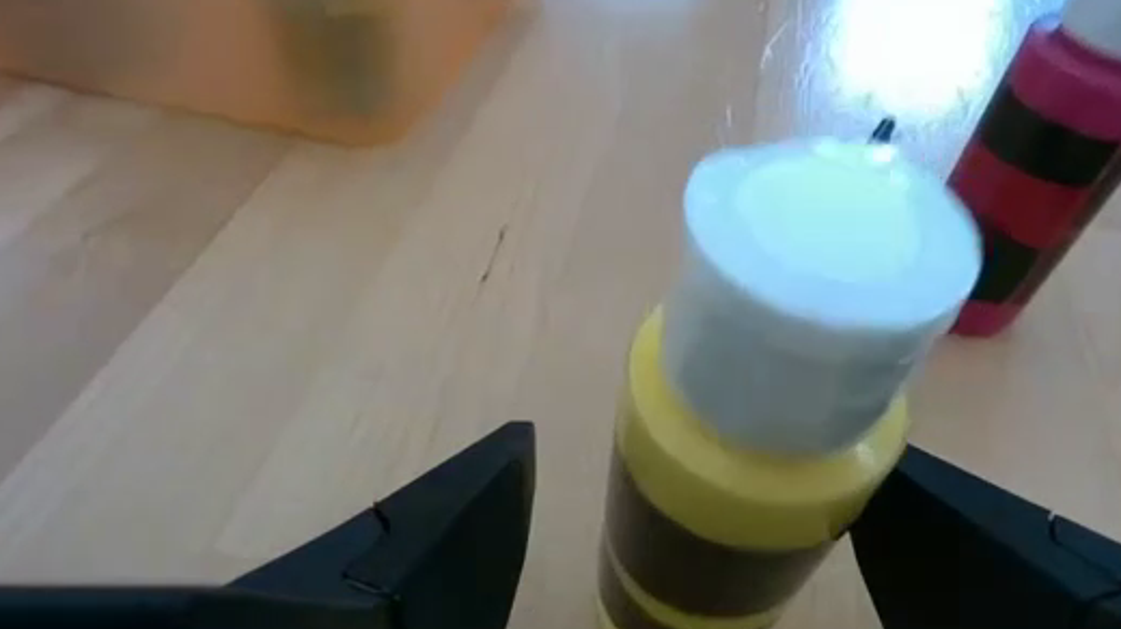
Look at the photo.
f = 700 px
Q1. Ignore everything else; how wide is the white cap seen at [833, 235]? Roughly is fine. Don't use digits.
A1. two centimetres

